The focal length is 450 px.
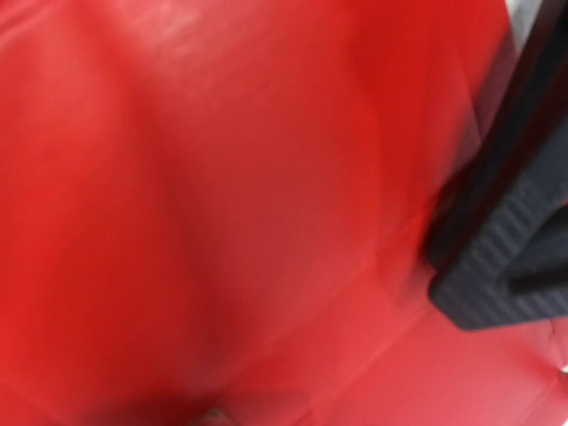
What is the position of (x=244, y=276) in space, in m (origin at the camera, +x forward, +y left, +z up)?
(0.088, 0.007, -0.012)

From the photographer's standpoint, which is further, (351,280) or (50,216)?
(351,280)

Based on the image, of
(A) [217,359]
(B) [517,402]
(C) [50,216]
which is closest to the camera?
(C) [50,216]

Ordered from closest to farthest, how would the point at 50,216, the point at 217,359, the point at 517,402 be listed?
the point at 50,216, the point at 217,359, the point at 517,402

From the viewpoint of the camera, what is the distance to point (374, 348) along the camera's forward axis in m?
0.110

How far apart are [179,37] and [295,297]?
5.6cm

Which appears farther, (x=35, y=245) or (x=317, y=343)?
(x=317, y=343)

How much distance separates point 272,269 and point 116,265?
3.1 cm

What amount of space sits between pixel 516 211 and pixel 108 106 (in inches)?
2.82

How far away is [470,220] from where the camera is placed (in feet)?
0.288

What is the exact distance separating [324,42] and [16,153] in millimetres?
58

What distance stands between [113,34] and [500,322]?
93mm

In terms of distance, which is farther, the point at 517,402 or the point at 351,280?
the point at 517,402

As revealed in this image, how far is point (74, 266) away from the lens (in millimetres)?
72

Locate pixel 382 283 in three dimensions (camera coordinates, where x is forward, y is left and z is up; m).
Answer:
(0.105, -0.024, -0.017)

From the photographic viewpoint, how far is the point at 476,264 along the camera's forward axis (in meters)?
0.084

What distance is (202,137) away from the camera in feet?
0.254

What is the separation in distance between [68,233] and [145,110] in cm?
2.4

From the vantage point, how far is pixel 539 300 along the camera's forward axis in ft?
0.270

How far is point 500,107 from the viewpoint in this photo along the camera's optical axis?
97mm

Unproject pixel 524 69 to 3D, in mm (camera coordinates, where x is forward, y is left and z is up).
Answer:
(90, -54, 32)

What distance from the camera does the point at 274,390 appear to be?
0.326ft

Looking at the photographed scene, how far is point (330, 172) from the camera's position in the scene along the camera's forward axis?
9.1 centimetres
